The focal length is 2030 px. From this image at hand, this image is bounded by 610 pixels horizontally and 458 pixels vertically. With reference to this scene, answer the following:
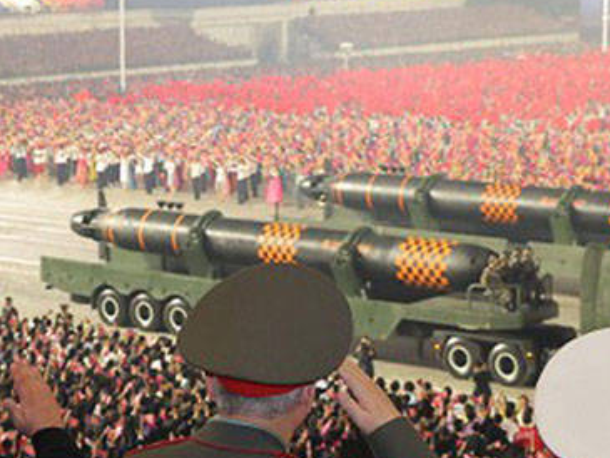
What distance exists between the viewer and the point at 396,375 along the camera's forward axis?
25042 millimetres

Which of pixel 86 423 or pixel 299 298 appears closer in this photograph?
pixel 299 298

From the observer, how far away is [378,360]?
2599cm

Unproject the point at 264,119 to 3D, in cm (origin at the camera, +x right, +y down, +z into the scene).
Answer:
(-95, -257, 4775)

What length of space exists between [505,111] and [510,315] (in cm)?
2734

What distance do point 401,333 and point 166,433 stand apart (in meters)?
10.5

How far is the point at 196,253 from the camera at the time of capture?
89.8 ft

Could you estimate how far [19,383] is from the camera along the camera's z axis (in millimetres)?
5309

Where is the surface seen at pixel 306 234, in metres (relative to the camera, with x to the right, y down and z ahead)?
(0.02, 0.08, 26.38)

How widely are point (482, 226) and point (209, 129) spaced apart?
1503 centimetres

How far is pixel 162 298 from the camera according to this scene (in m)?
27.7

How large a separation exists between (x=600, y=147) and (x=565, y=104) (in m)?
8.19

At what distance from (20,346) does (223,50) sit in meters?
47.3

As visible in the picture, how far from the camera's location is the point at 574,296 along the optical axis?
30.1m

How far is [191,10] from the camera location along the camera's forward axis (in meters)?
66.7

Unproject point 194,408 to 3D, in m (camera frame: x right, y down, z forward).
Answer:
(-0.86, 1.40, 15.78)

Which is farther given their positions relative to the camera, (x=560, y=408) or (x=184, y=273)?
(x=184, y=273)

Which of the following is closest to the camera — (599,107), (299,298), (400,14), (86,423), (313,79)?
(299,298)

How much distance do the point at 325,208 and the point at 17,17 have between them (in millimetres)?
30114

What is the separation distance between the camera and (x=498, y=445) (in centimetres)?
1522

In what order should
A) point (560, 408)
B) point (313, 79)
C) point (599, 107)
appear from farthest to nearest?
1. point (313, 79)
2. point (599, 107)
3. point (560, 408)

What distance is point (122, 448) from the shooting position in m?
15.0

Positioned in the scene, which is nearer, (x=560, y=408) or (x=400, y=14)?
(x=560, y=408)
